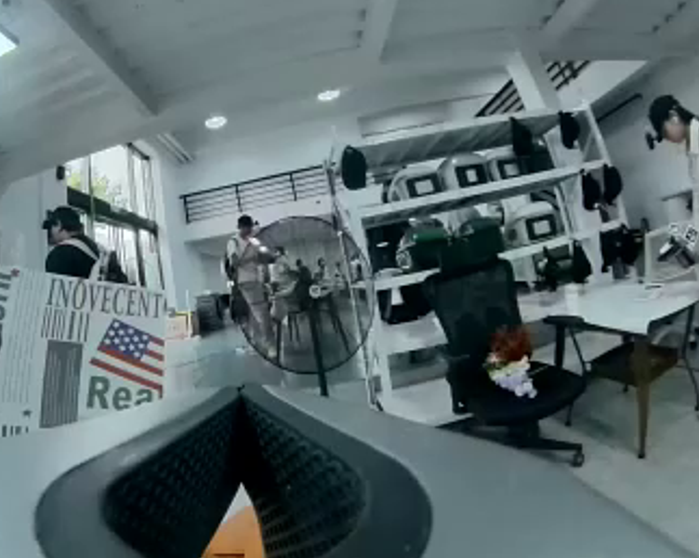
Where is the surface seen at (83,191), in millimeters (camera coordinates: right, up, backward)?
(-4035, 1285, -3785)

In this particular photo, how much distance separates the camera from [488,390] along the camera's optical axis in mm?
1598

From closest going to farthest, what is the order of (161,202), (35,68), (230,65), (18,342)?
(18,342), (35,68), (230,65), (161,202)

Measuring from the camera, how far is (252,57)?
85.01 inches

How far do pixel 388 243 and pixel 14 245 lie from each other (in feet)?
12.362

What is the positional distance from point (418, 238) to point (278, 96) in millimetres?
1622

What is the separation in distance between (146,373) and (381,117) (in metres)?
7.069

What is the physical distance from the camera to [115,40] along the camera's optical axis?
1.417 m

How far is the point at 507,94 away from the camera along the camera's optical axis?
5881mm

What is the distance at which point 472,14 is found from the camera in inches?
90.59

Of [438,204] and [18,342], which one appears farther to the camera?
[438,204]

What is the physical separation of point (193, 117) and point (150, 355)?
2731 mm

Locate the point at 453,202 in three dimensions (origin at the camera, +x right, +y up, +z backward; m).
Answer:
(0.716, 0.498, -2.249)

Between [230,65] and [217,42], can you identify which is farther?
[230,65]

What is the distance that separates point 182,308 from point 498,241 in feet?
18.476

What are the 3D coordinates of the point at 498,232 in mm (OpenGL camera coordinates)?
(976, 276, -2162)

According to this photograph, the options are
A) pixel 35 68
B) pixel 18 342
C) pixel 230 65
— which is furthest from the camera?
pixel 230 65

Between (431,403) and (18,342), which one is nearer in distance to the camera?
(18,342)

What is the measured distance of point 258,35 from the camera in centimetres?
193.2

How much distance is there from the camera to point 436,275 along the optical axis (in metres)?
1.895

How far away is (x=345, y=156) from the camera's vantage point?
72.88 inches

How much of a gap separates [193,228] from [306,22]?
14.711ft

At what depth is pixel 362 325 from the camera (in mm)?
1728
